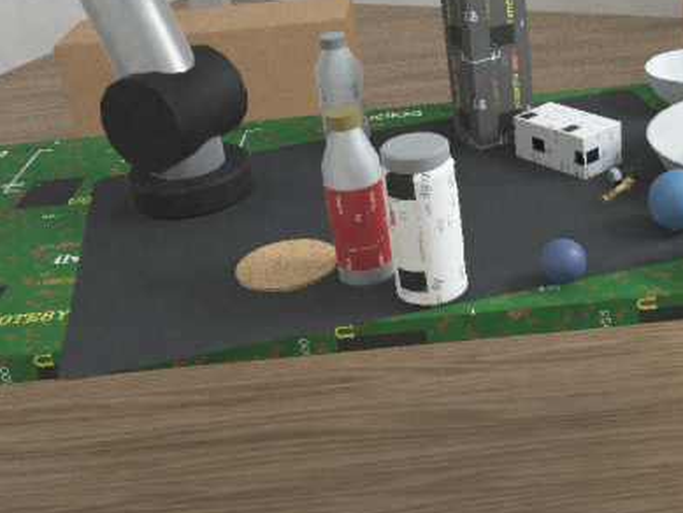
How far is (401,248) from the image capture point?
3.234 feet

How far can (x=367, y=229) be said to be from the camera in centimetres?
103.6

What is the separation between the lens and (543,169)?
123.2cm

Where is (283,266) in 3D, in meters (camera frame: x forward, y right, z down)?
(1.110, -0.053, 0.009)

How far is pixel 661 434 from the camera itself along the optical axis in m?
1.86

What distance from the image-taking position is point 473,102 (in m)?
1.28

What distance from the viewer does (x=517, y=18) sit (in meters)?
1.25

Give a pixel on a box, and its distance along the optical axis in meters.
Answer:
(567, 139), 1.191 meters

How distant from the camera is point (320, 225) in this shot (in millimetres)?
1188

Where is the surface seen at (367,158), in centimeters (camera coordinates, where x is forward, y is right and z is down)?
(101.5, 2.3, -8.5)

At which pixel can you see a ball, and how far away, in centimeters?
[562,260], 98.3 centimeters

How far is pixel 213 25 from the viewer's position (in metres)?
2.52
